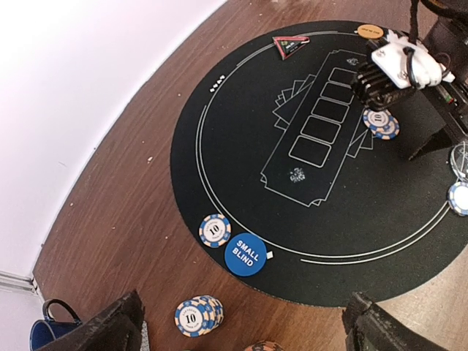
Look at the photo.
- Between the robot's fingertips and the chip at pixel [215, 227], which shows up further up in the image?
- the chip at pixel [215, 227]
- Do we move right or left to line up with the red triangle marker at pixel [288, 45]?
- right
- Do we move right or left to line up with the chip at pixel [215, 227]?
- left
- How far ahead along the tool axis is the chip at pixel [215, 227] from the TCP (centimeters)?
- roughly 17.8cm
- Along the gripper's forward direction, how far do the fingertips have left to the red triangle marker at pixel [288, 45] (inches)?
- roughly 15.3in
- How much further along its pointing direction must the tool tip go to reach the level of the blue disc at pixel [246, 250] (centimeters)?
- roughly 15.0cm
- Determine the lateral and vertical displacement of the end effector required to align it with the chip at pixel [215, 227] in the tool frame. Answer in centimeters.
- left by 3.3cm, down by 7.9cm
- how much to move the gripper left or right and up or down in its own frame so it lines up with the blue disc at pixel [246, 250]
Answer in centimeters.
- right by 0.3cm, down by 9.2cm
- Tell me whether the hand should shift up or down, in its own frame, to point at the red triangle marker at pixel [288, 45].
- up
